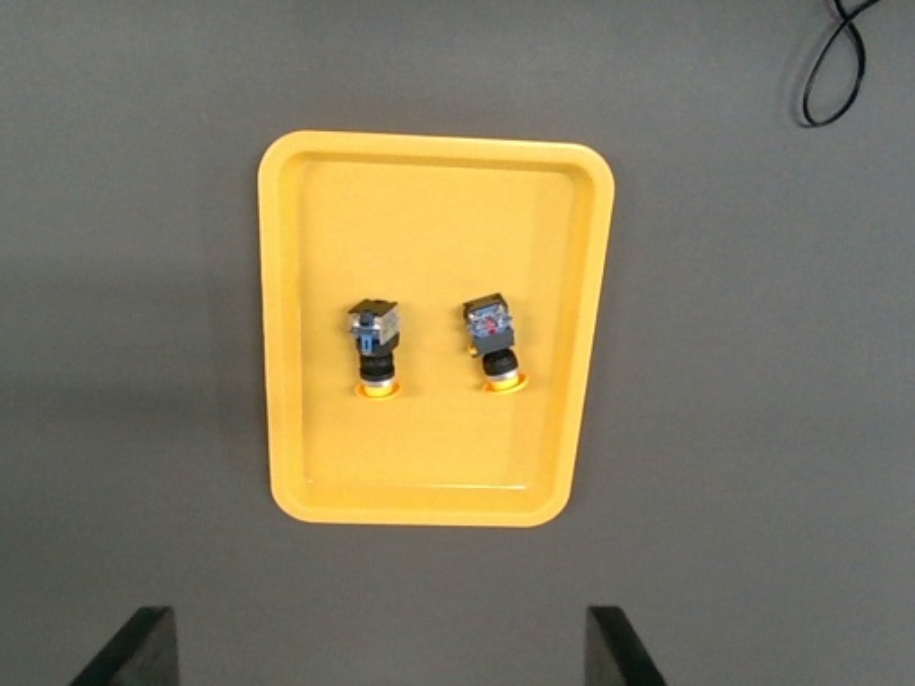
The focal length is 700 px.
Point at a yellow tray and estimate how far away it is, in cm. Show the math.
Pixel: (422, 222)
Edge pixels: (422, 522), (438, 137)
Size in pixels = √((438 − 422)² + (522 − 137)²) = 385 px
Physical size ≈ 33.1 cm
Distance = focal length × physical size ÷ size in pixels = 700 × 33.1 ÷ 385 = 60.2 cm
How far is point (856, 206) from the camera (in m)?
0.559
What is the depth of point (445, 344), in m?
0.594
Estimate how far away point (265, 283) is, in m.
0.535
